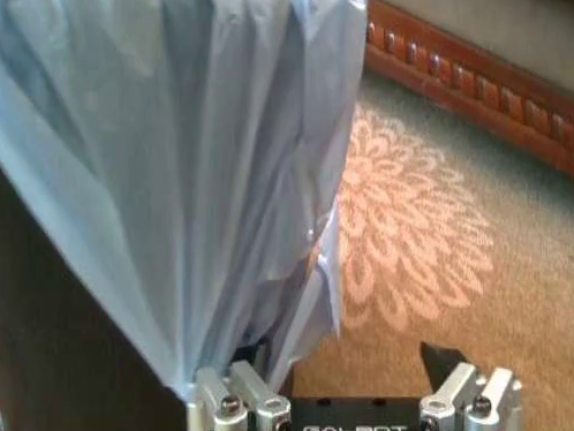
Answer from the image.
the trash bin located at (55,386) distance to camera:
19.4 centimeters.
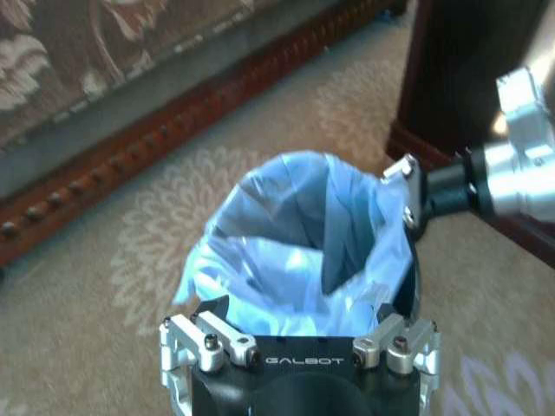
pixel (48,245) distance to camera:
67.0 centimeters.
